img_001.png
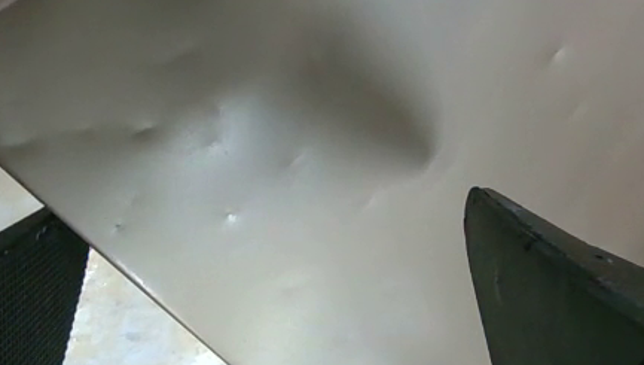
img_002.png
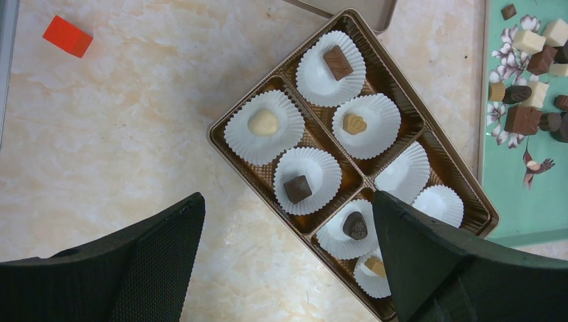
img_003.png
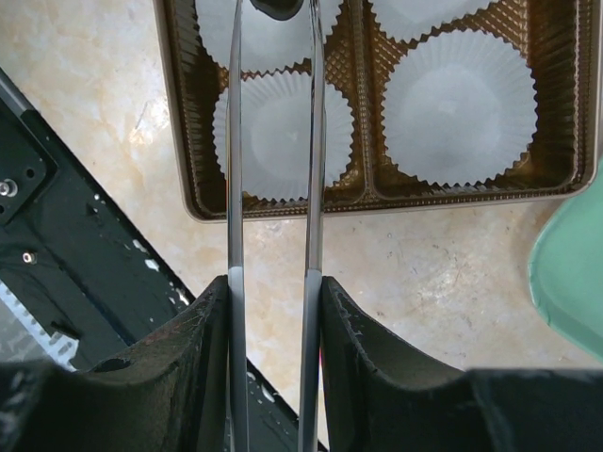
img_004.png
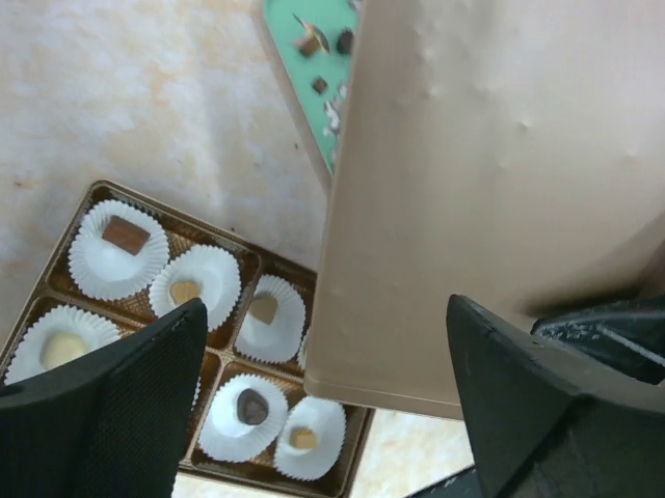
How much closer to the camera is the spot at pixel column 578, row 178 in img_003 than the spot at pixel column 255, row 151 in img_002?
13.9 centimetres
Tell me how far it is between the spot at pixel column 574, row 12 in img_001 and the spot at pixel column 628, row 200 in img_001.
8.1 centimetres
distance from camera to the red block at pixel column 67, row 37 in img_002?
27.2 centimetres
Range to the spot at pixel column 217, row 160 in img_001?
12.6 centimetres
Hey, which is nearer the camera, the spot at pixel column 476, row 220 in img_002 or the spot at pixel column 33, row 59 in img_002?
the spot at pixel column 33, row 59 in img_002
